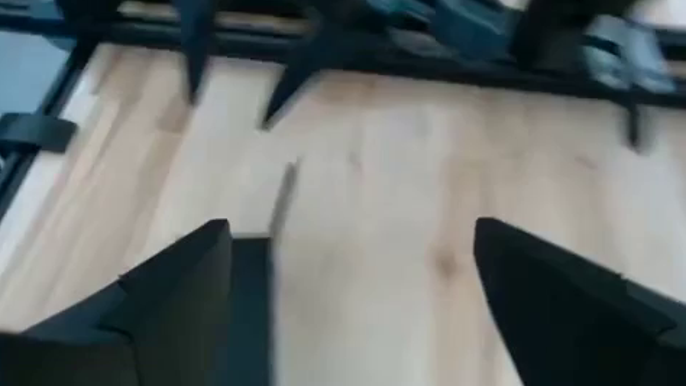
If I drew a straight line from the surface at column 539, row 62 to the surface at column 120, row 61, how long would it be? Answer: roughly 317 mm
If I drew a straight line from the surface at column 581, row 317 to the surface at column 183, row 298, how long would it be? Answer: roughly 62 mm
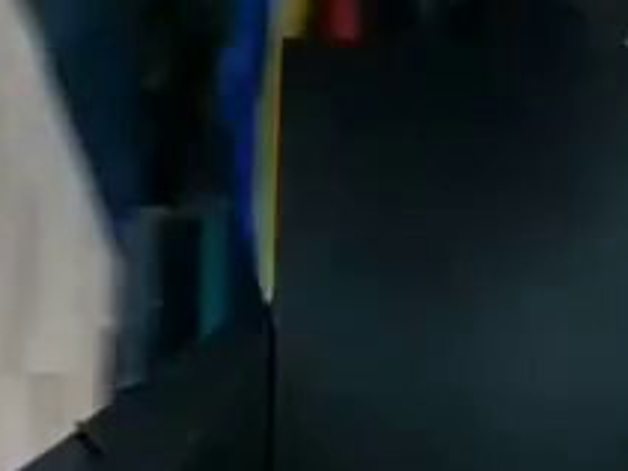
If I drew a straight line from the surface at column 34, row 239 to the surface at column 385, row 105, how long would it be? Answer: roughly 91 mm
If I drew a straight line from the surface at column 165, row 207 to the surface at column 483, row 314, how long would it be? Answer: roughly 53 mm
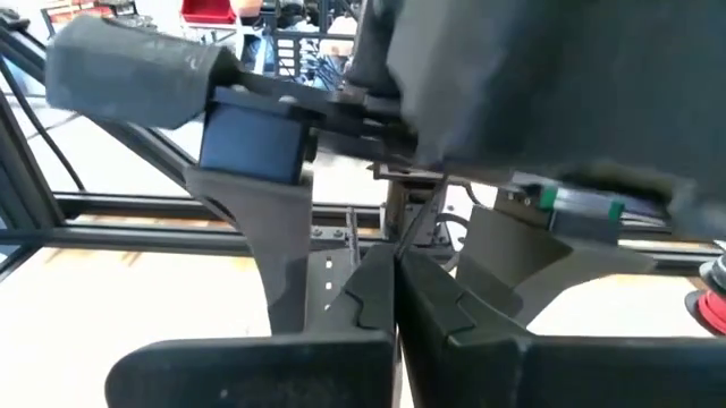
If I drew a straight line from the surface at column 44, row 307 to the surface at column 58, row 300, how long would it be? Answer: roughly 10 mm
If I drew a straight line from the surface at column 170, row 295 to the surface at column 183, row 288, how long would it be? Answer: roughly 12 mm
